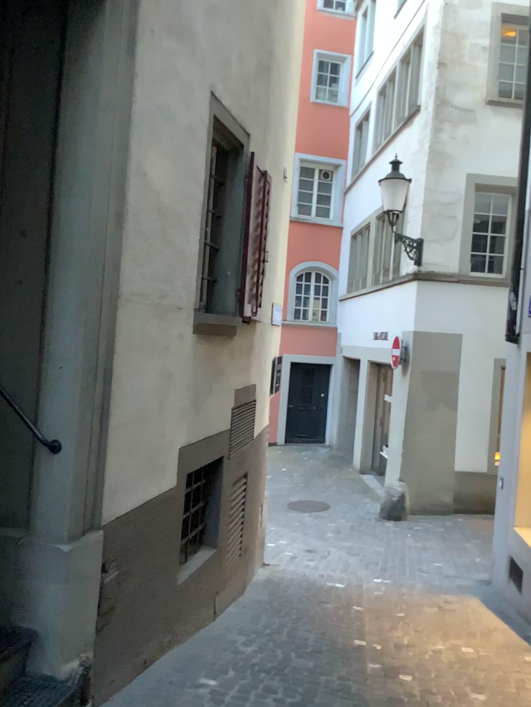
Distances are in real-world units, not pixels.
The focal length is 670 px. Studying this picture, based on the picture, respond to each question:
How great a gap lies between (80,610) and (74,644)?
0.15 m

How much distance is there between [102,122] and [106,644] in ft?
8.29

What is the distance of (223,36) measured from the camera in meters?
4.31

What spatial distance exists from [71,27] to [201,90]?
1.15 meters

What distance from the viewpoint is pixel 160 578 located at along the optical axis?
12.0 ft

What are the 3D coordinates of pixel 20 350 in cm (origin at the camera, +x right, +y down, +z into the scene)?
(-111, -1, 304)

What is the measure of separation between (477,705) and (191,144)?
12.0ft

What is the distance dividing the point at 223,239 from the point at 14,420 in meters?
2.21

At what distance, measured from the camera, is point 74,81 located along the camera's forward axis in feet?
9.54

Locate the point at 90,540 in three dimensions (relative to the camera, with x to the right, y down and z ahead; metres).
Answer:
(-0.78, 0.83, 3.01)

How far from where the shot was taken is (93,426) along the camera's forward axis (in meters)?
2.98

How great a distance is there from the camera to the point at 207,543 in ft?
15.8

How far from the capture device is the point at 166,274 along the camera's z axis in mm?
3604

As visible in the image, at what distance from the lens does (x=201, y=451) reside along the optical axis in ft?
15.0

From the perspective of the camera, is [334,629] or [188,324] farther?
[334,629]

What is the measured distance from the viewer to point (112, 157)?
9.63 feet

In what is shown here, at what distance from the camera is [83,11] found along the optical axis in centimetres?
291

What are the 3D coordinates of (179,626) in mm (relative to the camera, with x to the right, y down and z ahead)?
(-549, 1731, 4323)

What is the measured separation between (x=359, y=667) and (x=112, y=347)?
2757 mm
